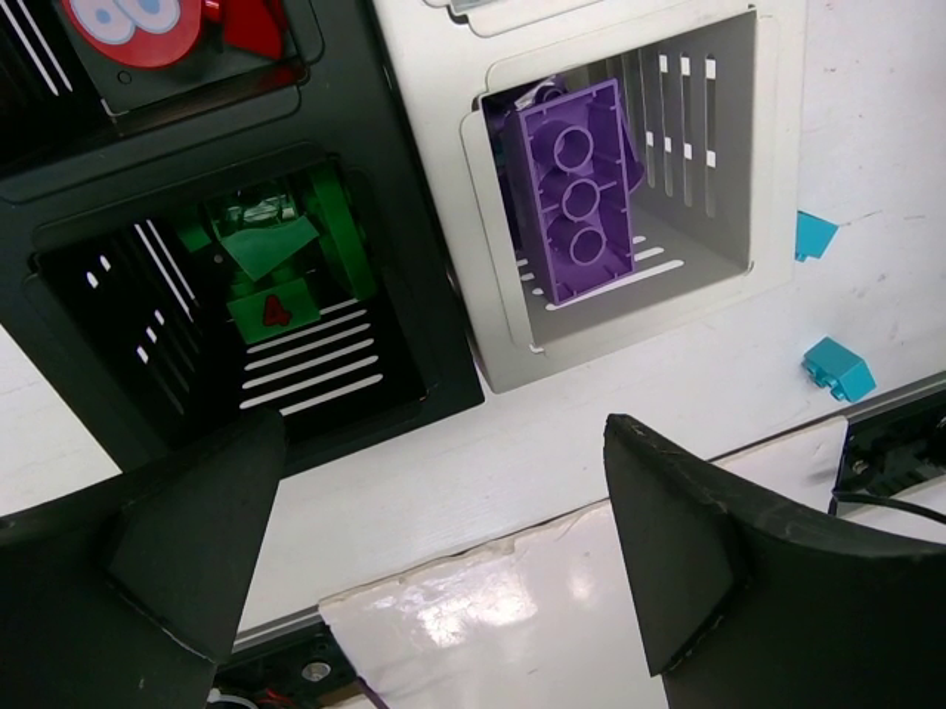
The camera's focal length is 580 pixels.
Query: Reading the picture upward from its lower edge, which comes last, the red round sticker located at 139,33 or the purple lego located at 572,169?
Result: the red round sticker
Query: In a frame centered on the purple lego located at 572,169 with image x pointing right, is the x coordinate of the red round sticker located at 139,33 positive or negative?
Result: negative
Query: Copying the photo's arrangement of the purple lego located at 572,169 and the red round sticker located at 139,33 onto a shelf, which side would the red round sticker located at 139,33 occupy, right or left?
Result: left
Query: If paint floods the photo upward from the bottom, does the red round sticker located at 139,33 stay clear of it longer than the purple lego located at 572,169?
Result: yes
